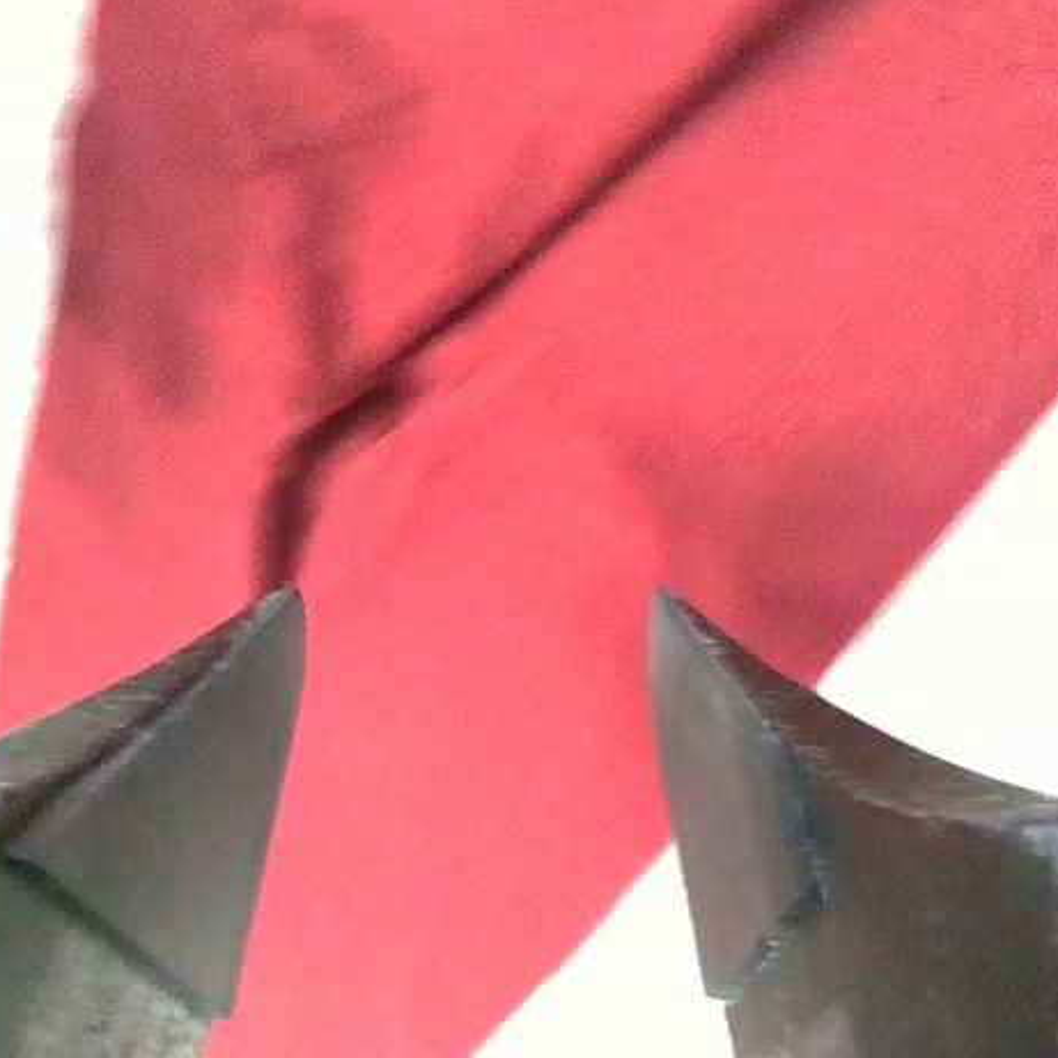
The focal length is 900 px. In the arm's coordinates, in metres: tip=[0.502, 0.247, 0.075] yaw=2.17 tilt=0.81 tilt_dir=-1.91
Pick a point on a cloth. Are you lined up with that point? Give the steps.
Cloth: at (510, 294)
Going straight down, the gripper lands at: (615, 536)
Gap right in the picture ~ -0.026 m
Gap up in the picture ~ 0.050 m
Picture right, in the arm's axes = (cos(yaw), sin(yaw)) = (cos(2.17), sin(2.17)) = (-0.564, 0.826)
Picture up, in the arm's axes = (-sin(yaw), cos(yaw)) = (-0.826, -0.564)
Move = gap right * picture right + gap up * picture up = -0.026 * (-0.564, 0.826) + 0.050 * (-0.826, -0.564) = (-0.027, -0.050) m
Goal = tip + move = (0.502, 0.247) + (-0.027, -0.050) = (0.475, 0.197) m
Length of the move = sqrt((-0.027)**2 + (-0.050)**2) = 0.057 m
Lined up (within 0.02 m)? 0.057 >= 0.02, so no
